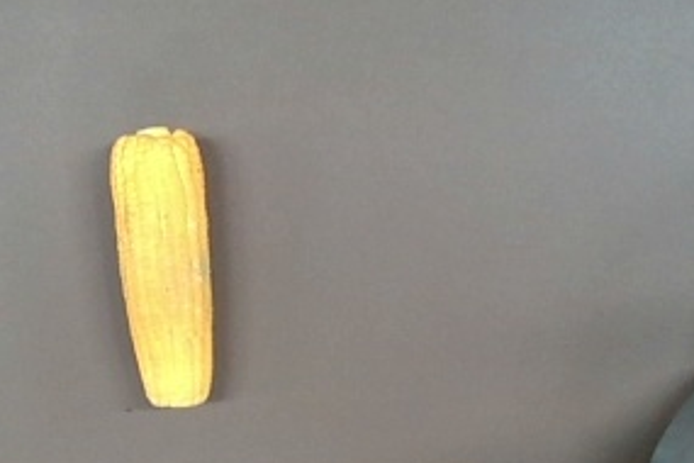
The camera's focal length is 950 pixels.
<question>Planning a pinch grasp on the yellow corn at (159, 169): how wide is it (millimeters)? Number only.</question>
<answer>49</answer>
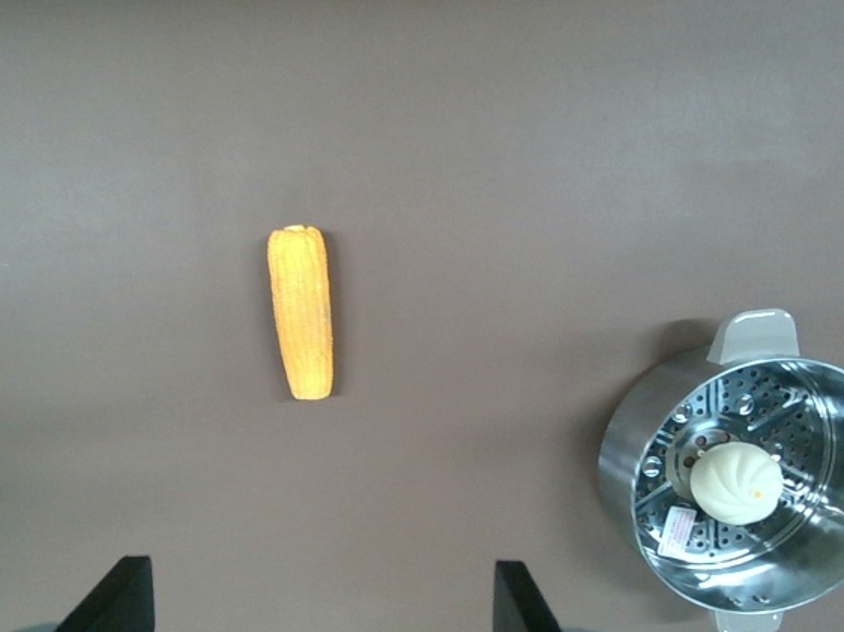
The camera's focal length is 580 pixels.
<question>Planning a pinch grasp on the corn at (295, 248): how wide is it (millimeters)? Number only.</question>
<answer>47</answer>
